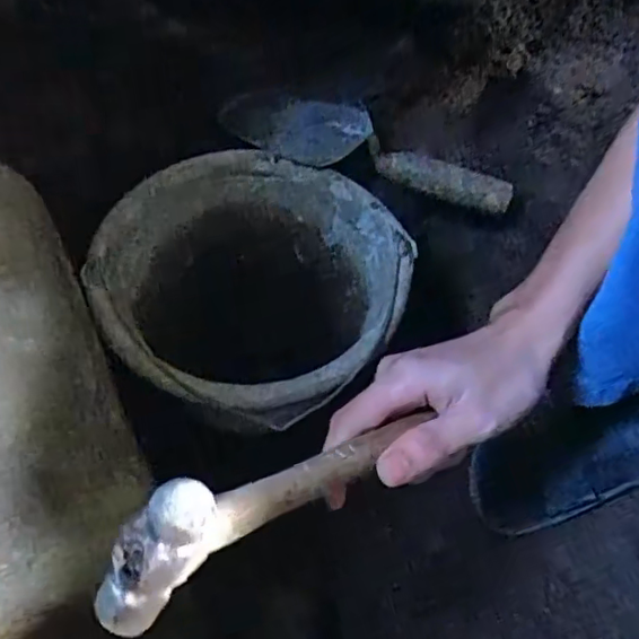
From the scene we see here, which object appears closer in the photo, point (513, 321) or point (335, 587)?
point (513, 321)

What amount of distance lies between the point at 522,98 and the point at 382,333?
279 mm

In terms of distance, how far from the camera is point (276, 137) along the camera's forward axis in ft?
1.97

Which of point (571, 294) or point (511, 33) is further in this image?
point (511, 33)

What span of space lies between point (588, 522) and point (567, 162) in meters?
0.33

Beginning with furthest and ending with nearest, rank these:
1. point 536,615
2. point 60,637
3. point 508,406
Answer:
point 536,615 > point 60,637 > point 508,406

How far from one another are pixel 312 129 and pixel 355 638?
44.4cm

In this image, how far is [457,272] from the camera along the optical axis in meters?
0.69

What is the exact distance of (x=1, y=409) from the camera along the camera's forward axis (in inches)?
14.96

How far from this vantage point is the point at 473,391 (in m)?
0.35

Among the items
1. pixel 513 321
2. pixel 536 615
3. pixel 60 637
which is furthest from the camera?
pixel 536 615

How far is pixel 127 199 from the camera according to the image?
0.55 meters

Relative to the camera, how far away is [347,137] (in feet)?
1.96

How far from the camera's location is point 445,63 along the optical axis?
0.59m

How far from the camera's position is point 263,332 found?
2.463 ft

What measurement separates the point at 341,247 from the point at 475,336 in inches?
10.58

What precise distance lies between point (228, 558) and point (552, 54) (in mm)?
522

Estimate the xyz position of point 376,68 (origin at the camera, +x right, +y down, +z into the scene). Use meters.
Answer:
(0.049, -0.218, 0.581)

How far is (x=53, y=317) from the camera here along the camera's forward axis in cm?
39.3

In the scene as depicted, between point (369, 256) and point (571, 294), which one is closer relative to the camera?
point (571, 294)

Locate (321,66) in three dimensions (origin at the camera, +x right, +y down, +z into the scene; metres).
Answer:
(0.001, -0.212, 0.561)

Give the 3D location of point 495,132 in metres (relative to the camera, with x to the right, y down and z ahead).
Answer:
(0.169, -0.180, 0.648)

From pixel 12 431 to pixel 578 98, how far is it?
21.02 inches
